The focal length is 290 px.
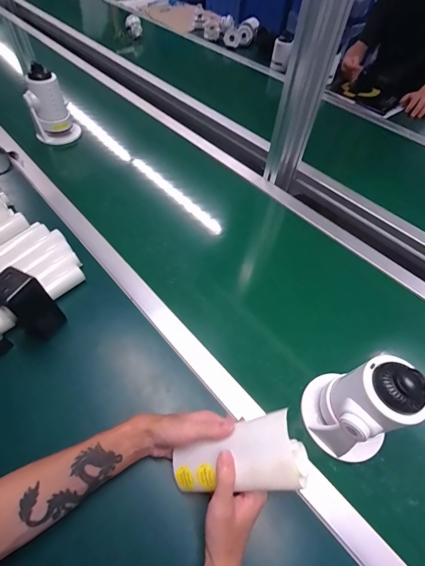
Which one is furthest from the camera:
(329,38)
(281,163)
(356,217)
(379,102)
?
(379,102)

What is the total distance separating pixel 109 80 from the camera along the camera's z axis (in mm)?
1130

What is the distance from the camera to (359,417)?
0.35 m

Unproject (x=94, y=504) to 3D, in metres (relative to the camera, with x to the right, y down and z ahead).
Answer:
(-0.162, 0.306, 0.402)

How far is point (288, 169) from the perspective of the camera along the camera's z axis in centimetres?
79.2

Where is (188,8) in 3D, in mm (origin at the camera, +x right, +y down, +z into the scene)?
(-153, -1732, 1841)

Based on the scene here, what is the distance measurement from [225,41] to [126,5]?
1183 millimetres

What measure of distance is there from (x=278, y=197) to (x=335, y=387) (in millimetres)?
568

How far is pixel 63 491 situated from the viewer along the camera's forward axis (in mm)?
338

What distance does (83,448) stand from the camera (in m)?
0.36

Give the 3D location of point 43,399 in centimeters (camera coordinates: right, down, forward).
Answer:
(-28.4, 19.6, 49.1)

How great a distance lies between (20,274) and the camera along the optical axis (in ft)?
1.32

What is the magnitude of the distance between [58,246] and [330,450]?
0.59 meters

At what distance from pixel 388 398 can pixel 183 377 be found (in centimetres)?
27.6

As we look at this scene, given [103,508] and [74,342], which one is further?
[74,342]

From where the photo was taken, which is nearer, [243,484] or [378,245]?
[243,484]

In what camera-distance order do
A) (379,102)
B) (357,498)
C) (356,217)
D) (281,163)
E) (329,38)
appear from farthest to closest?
1. (379,102)
2. (356,217)
3. (281,163)
4. (329,38)
5. (357,498)

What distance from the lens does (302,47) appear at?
55.3 centimetres

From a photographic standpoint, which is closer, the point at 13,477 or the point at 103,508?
the point at 13,477

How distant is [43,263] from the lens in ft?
1.80

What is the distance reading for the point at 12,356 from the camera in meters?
0.48

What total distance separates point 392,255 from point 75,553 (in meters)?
1.00

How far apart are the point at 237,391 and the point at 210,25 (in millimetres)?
1716
